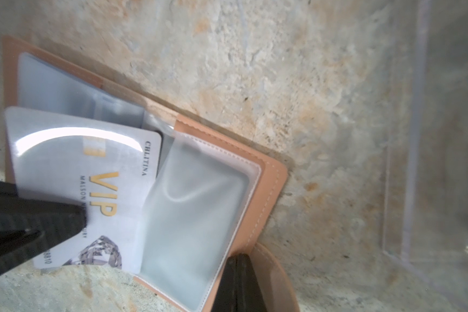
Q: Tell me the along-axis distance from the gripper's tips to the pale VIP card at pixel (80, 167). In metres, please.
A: 0.016 metres
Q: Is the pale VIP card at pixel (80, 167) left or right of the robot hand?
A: left
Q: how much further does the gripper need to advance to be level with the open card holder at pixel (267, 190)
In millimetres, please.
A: 12 millimetres
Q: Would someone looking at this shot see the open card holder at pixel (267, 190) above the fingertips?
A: yes
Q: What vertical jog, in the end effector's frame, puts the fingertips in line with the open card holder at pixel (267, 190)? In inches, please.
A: 1.4 inches up
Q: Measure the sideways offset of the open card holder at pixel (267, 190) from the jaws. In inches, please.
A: 0.5 inches to the right
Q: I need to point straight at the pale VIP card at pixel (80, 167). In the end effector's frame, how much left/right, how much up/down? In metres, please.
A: 0.079 metres to the left / 0.044 metres up
